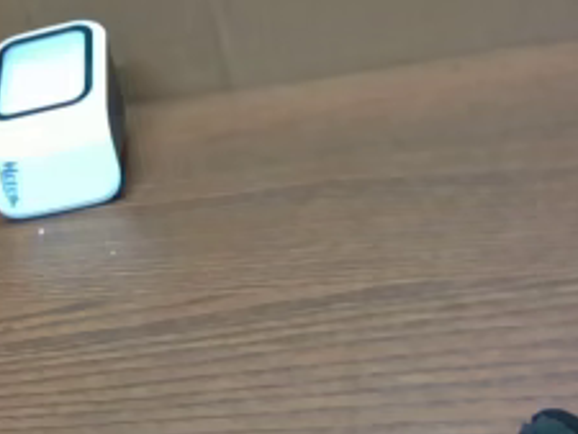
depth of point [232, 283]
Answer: 43.4 cm.
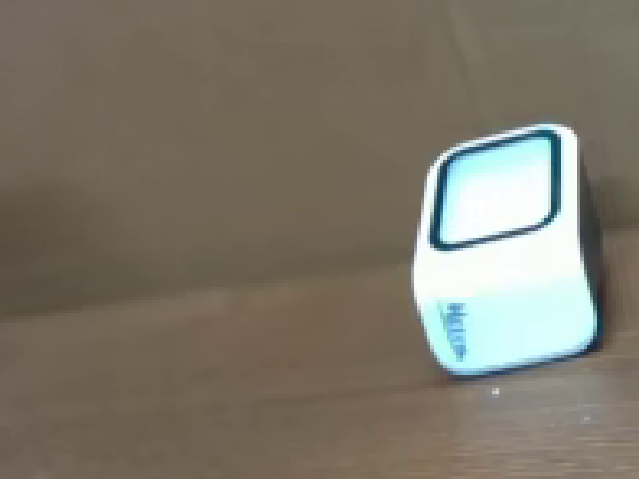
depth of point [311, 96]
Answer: 73.1 cm.
